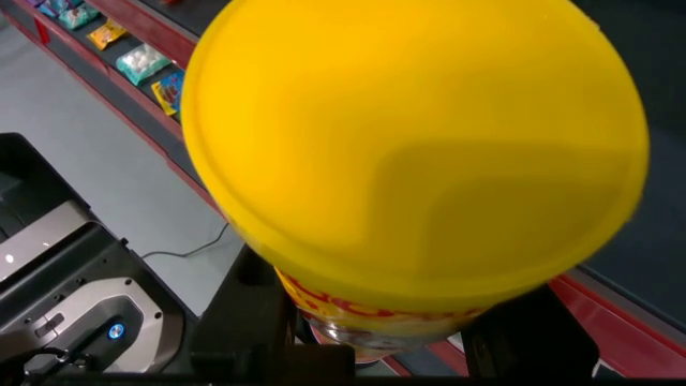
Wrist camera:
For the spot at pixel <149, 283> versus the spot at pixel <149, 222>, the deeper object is the spot at pixel <149, 222>.
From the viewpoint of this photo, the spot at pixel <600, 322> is twenty-one centimetres away.
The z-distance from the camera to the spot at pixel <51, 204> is forty-four centimetres.
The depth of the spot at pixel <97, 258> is forty-three centimetres.
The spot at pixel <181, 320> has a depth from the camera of thirty-nine centimetres.
